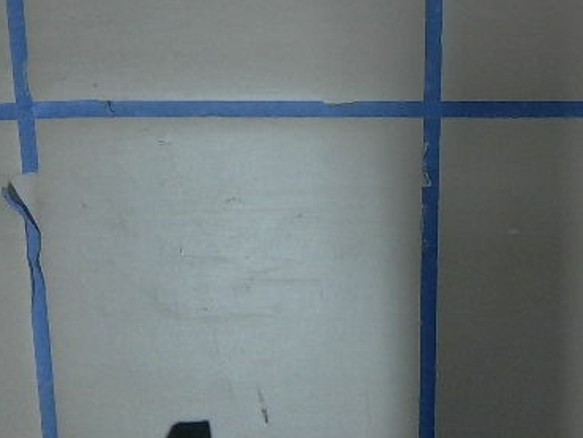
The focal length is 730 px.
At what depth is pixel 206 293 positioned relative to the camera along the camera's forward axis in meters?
0.47

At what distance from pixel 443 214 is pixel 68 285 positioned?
23.6 centimetres

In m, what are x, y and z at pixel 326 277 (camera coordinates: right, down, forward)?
(0.022, 0.036, 0.455)

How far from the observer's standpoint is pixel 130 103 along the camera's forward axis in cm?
44.4

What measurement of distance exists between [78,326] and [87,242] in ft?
0.18

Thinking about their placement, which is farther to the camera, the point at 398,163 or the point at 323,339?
the point at 323,339

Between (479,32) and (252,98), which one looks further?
(252,98)

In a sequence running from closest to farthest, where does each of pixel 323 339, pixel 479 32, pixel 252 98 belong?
pixel 479 32 → pixel 252 98 → pixel 323 339

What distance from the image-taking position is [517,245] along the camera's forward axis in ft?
1.43

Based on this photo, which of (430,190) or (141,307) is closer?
(430,190)

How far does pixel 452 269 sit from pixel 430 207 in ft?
0.14

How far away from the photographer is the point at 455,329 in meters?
0.45

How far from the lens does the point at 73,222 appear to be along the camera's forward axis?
1.530ft

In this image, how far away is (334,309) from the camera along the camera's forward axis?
460mm

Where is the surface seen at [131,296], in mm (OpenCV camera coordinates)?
(-98, 48, 474)

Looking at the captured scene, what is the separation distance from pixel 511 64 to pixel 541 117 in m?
0.04

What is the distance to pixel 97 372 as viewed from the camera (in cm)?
48.9

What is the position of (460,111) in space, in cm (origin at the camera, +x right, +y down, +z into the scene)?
(9.9, -6.3, 42.1)

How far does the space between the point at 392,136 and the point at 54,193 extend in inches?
8.19

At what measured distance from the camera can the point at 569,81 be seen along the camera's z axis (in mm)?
409

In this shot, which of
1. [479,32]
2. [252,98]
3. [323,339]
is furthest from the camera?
[323,339]

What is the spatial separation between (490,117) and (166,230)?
20.8 centimetres

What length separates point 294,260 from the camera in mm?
455
